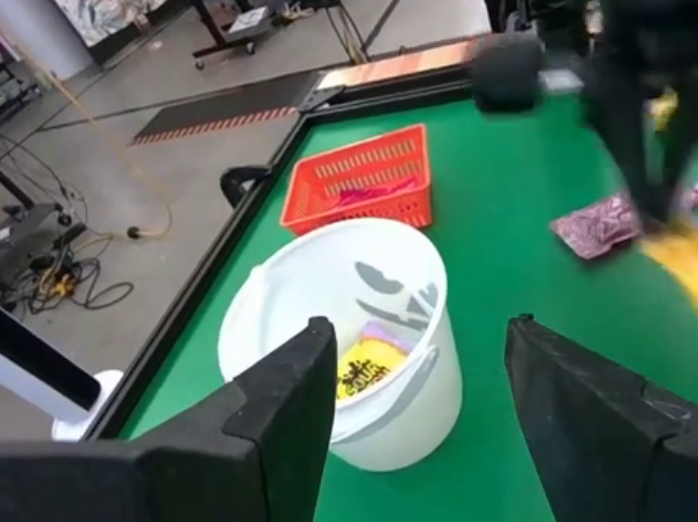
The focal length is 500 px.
How should the gripper move sideways to get away from the white bucket at (x=359, y=275): to the left or to the right?
Right
Is the gripper's fingertip position past the white bucket at (x=359, y=275) after moving 0.17 meters forward? Reply YES or NO.
NO
